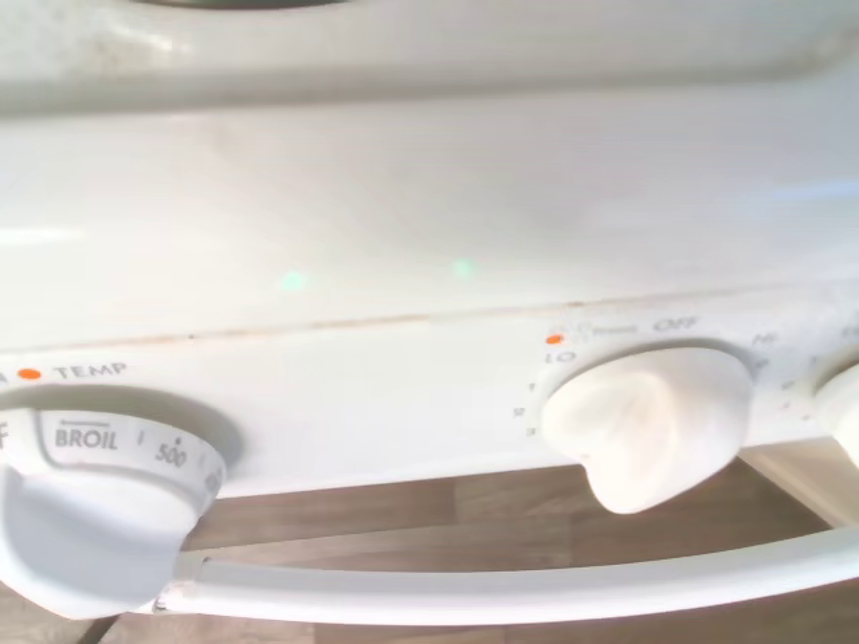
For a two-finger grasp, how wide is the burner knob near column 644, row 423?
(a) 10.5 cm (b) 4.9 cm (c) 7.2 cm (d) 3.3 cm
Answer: b
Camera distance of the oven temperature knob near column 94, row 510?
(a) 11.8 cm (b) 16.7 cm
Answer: b
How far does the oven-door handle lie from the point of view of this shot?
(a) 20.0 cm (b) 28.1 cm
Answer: b
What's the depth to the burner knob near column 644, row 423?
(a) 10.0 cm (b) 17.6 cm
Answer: b
